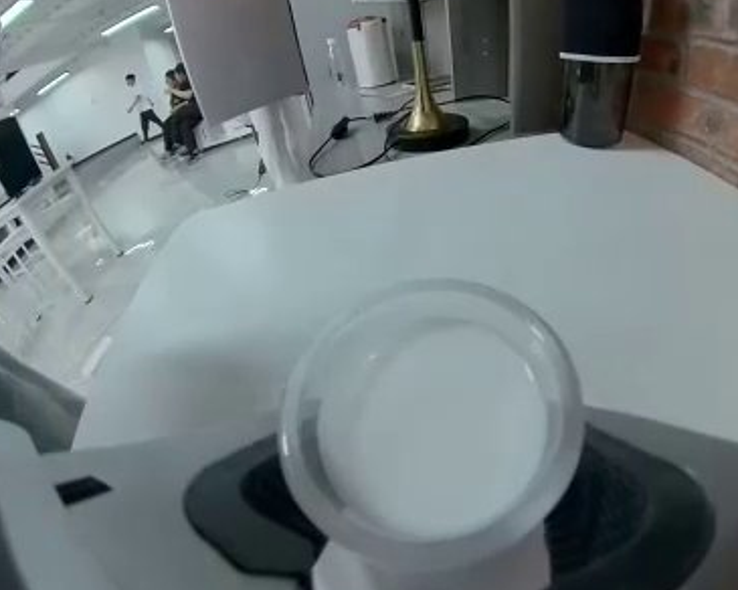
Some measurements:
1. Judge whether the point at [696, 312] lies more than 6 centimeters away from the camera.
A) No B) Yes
B) Yes
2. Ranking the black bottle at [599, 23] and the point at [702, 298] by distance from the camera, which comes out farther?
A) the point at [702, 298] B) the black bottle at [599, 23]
B) the black bottle at [599, 23]
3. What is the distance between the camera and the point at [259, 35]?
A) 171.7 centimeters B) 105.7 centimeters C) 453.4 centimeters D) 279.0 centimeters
B) 105.7 centimeters
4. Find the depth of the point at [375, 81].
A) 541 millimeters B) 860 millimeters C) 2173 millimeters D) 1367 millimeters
B) 860 millimeters
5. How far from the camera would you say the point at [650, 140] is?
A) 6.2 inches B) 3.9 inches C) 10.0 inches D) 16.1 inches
C) 10.0 inches
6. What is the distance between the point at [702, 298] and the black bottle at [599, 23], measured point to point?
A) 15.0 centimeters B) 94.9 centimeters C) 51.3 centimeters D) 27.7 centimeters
D) 27.7 centimeters
